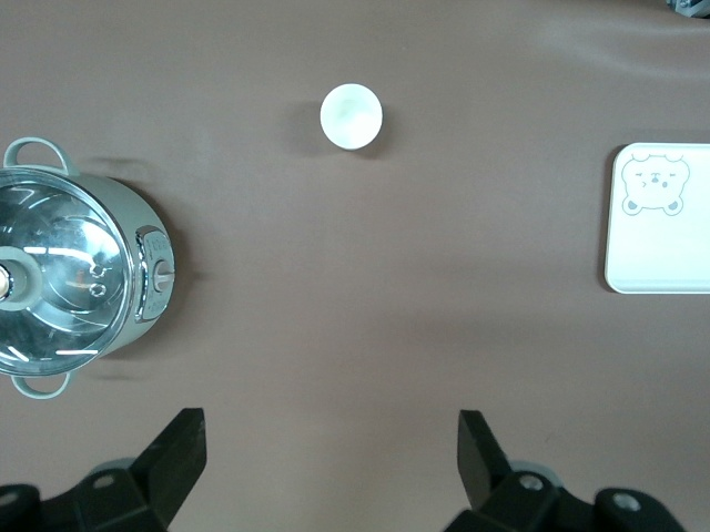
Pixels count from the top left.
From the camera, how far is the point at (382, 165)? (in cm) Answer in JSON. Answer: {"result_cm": 62}
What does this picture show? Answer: A robot gripper's two black fingers reach over a plain greyish-brown surface holding a white electric pot with a clear lid, a small round white object and a white tray with a bear design.
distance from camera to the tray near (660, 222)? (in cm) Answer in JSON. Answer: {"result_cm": 64}
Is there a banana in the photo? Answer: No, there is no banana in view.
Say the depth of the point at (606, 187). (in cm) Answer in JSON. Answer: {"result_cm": 63}
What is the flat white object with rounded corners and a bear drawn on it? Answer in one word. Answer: Tray
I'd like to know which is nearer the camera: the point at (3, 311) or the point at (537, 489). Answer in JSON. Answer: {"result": "point at (537, 489)"}
